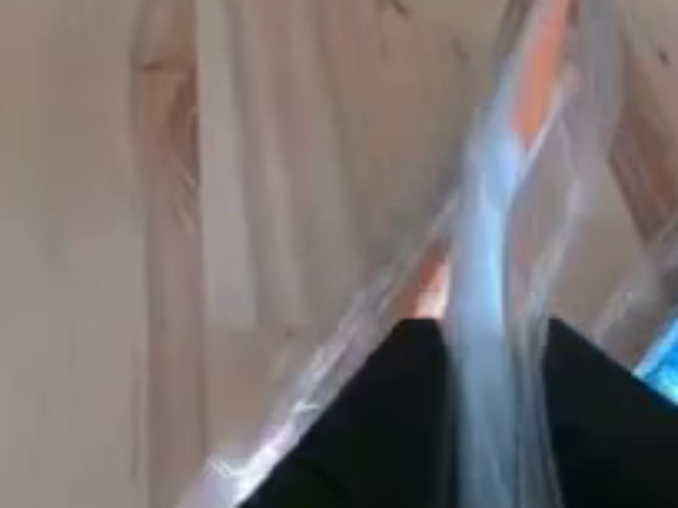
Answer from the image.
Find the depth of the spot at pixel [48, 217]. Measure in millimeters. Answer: 220
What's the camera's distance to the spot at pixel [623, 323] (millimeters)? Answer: 200
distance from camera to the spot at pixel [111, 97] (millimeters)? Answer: 247
